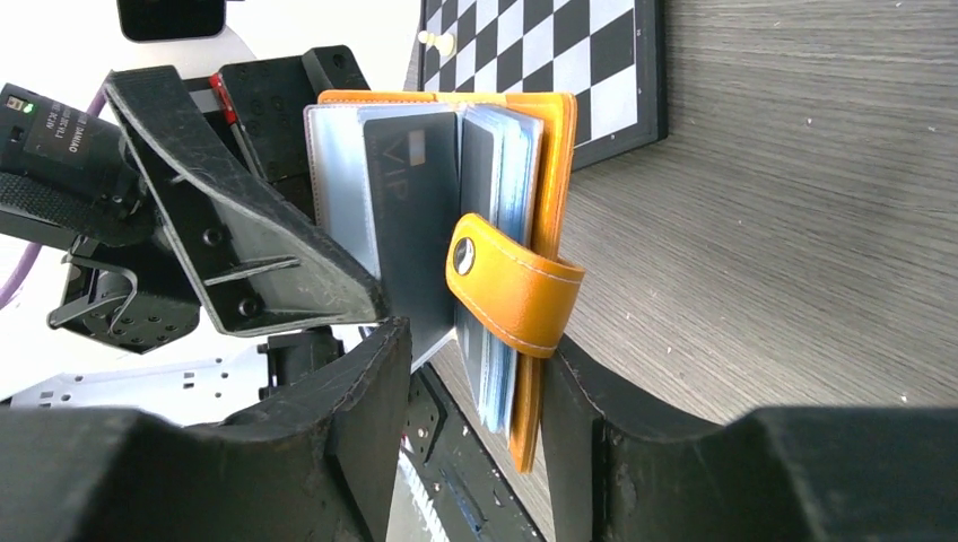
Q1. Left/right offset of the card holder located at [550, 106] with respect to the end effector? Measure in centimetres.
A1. right 1.9 centimetres

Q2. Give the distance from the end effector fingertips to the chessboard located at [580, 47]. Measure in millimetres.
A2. about 249 millimetres

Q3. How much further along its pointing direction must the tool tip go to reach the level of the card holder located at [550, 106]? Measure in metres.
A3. about 0.020 metres

